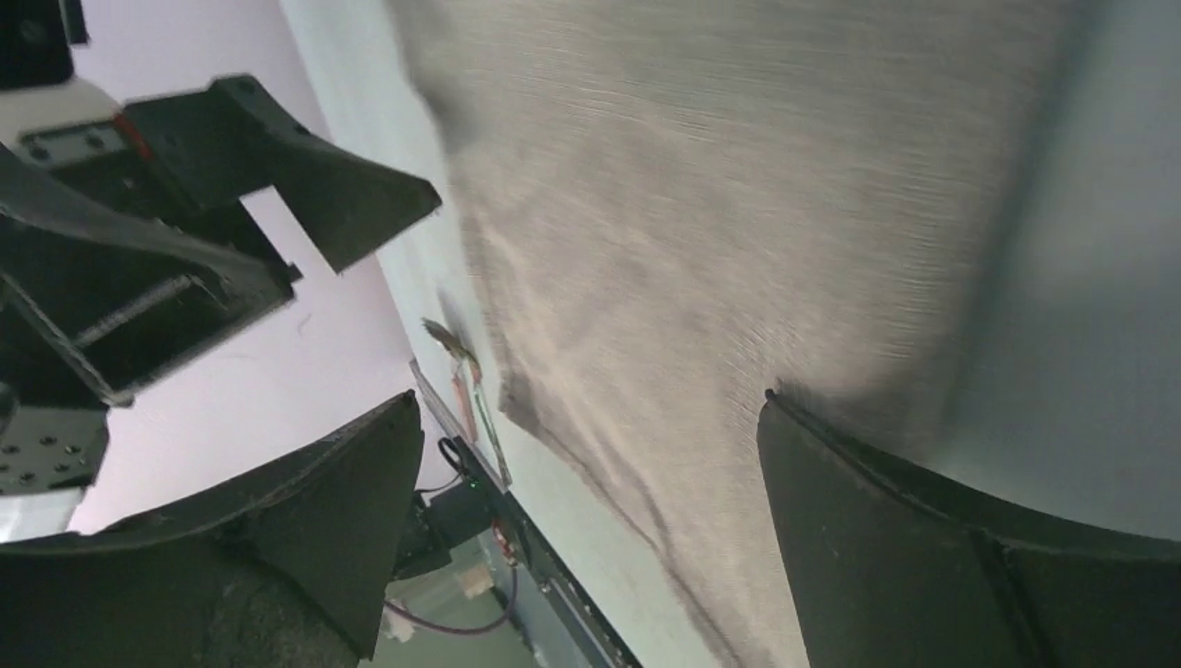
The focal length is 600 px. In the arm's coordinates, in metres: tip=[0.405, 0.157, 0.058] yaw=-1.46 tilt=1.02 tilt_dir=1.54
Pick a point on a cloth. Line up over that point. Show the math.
Cloth: pixel (736, 163)
Spot straight below the gripper: (727, 336)
Offset right in the image ≈ -0.008 m
Offset up in the image ≈ 0.049 m
Image right, in the arm's axes = (cos(yaw), sin(yaw)) = (cos(-1.46), sin(-1.46)) = (0.111, -0.994)
Image up, in the arm's axes = (-sin(yaw), cos(yaw)) = (0.994, 0.111)
Move = offset right · image right + offset up · image up = -0.008 · (0.111, -0.994) + 0.049 · (0.994, 0.111) = (0.048, 0.013) m
New position = tip + move = (0.405, 0.157) + (0.048, 0.013) = (0.453, 0.170) m
Length of the move = √(0.048² + 0.013²) = 0.050 m
Lined up before the move (within 0.02 m)? 0.050 ≥ 0.02, so no
